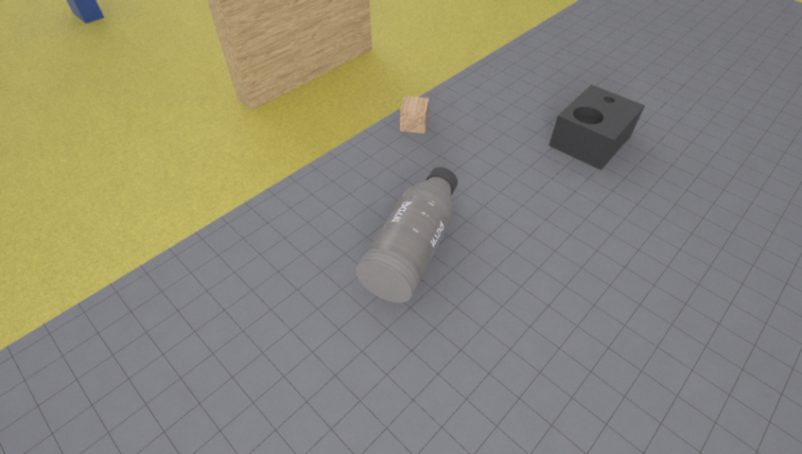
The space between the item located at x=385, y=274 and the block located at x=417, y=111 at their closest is 101 mm.
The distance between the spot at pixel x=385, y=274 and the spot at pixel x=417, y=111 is 239 mm.
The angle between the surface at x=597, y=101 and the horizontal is 0°.
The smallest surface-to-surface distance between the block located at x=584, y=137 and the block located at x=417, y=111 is 146 mm.
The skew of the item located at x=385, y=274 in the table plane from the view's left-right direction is 65°.
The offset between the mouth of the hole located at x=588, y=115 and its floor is 10 mm.
